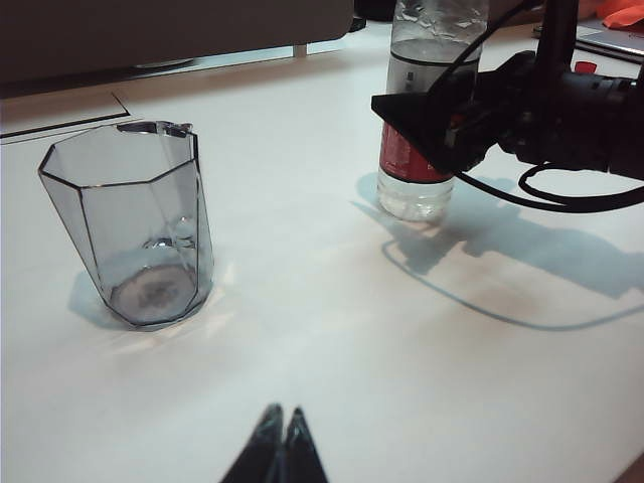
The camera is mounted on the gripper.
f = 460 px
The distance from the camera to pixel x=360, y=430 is 23.1 centimeters.
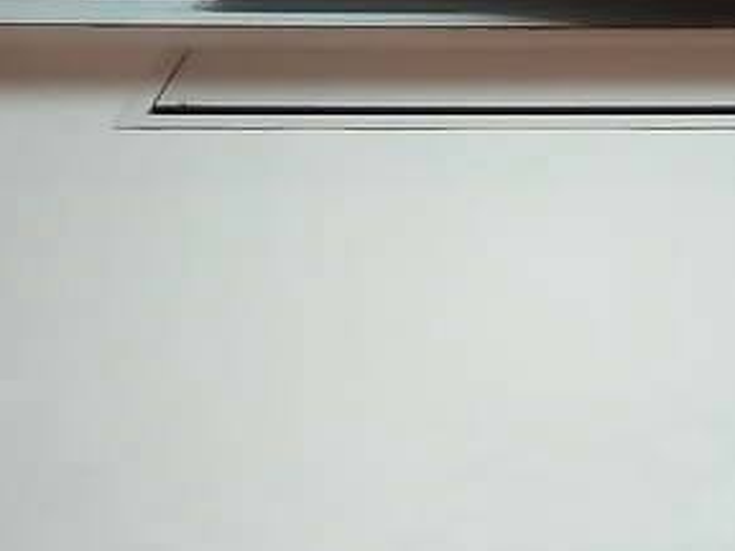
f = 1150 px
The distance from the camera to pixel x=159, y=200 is 52.6 centimeters.
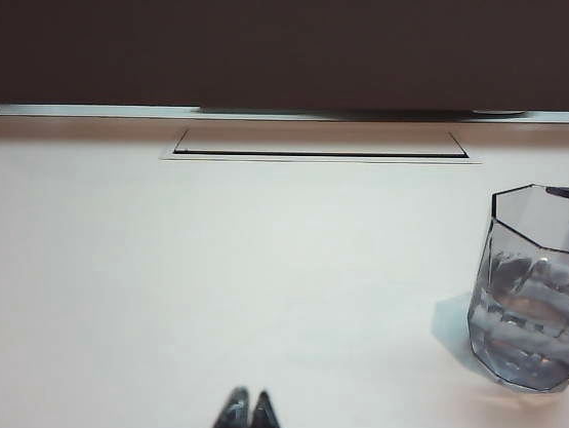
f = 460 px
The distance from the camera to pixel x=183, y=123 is 70.0 centimeters.
